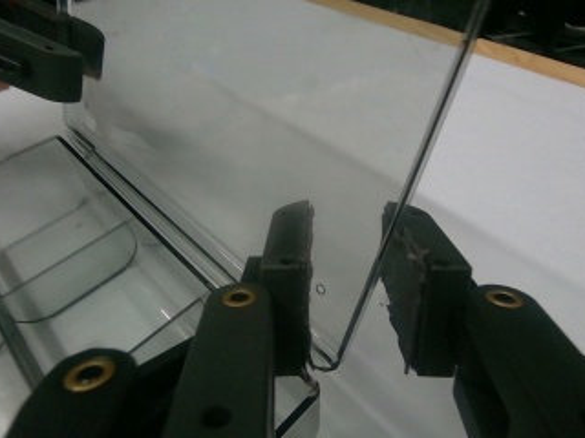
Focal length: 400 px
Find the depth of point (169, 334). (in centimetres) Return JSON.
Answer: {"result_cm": 17}
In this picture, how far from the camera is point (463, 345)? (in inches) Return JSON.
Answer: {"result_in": 3}
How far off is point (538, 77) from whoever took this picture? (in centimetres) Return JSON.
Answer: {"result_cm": 30}
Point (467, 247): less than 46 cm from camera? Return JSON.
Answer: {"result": true}
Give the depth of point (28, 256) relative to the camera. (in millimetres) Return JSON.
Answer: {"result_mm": 205}
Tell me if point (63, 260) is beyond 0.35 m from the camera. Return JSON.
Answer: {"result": false}
